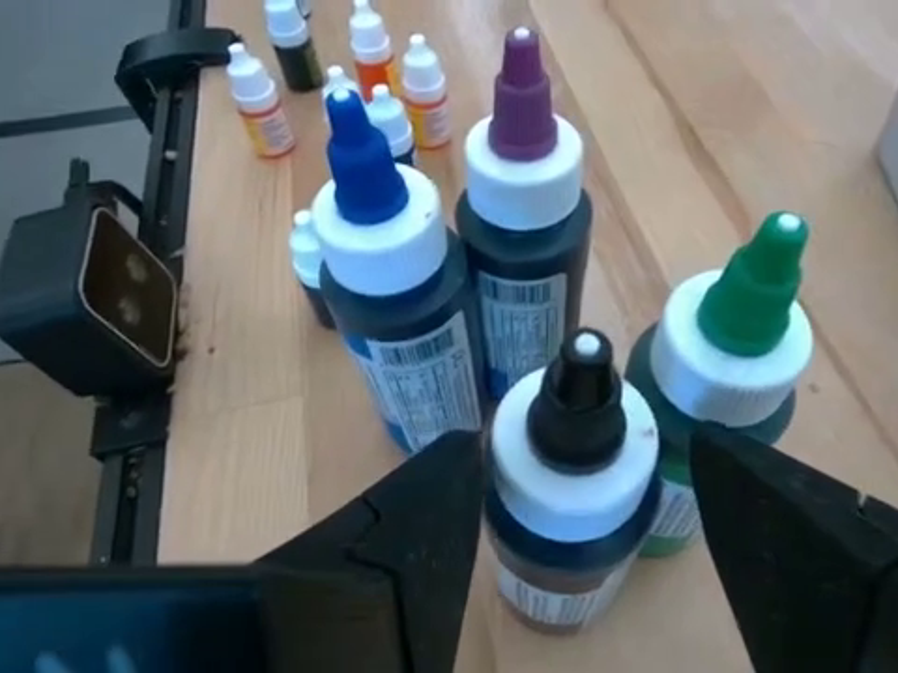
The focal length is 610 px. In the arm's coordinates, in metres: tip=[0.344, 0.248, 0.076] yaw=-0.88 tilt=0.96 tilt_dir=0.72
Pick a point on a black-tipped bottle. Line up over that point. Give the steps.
Black-tipped bottle: pixel (582, 496)
Where the gripper would land: (588, 441)
Error right in the image ≈ -0.001 m
Error up in the image ≈ -0.014 m
Image right, in the arm's axes = (cos(yaw), sin(yaw)) = (cos(-0.88), sin(-0.88)) = (0.637, -0.771)
Image up, in the arm's axes = (-sin(yaw), cos(yaw)) = (0.771, 0.637)
Move = error right · image right + error up · image up = -0.001 · (0.637, -0.771) + (-0.014) · (0.771, 0.637) = (-0.011, -0.008) m
New position = tip + move = (0.344, 0.248) + (-0.011, -0.008) = (0.333, 0.240) m
Length of the move = √((-0.011)² + (-0.008)²) = 0.014 m
Lined up before the move (within 0.02 m)? 0.014 < 0.02, so yes
